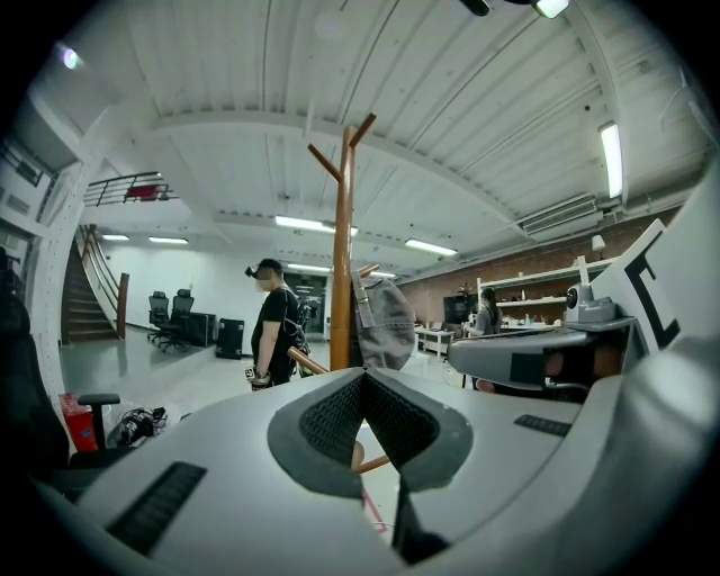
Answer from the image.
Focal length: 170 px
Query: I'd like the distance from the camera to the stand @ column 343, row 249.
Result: About 0.29 m
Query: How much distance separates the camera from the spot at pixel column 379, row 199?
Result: About 2.31 m
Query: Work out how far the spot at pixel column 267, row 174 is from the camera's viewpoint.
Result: About 1.76 m
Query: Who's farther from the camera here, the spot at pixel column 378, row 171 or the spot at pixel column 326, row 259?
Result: The spot at pixel column 326, row 259
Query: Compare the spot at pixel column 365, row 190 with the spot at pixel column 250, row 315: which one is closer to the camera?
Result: The spot at pixel column 365, row 190
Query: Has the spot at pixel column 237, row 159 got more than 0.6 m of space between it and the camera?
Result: Yes
